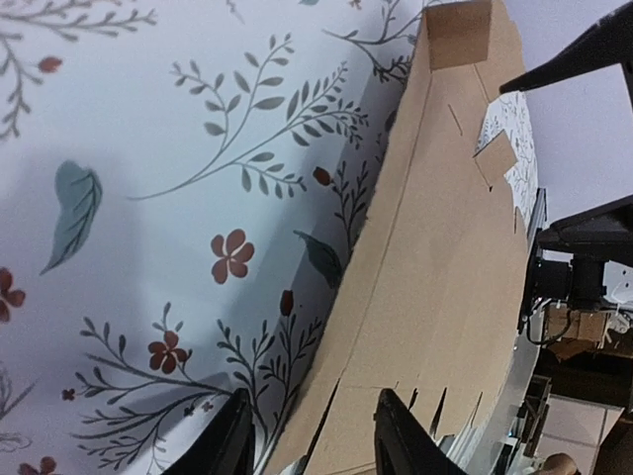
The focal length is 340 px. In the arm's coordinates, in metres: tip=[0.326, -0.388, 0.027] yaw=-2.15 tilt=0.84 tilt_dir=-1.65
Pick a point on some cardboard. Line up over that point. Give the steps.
Cardboard: pixel (422, 321)
Spot straight below the gripper: (260, 375)
Error right in the image ≈ 0.117 m
Error up in the image ≈ -0.009 m (as if seen from straight overhead; perspective puts the point's pixel above the landing spot)
Image right, in the arm's axes = (cos(yaw), sin(yaw)) = (cos(-2.15), sin(-2.15)) = (-0.547, -0.837)
Image up, in the arm's axes = (-sin(yaw), cos(yaw)) = (0.837, -0.547)
Move = error right * image right + error up * image up = 0.117 * (-0.547, -0.837) + (-0.009) * (0.837, -0.547) = (-0.072, -0.093) m
New position = tip + move = (0.326, -0.388) + (-0.072, -0.093) = (0.254, -0.481) m
Length of the move = sqrt((-0.072)^2 + (-0.093)^2) = 0.118 m
Lined up before the move (within 0.02 m)? 0.118 >= 0.02, so no
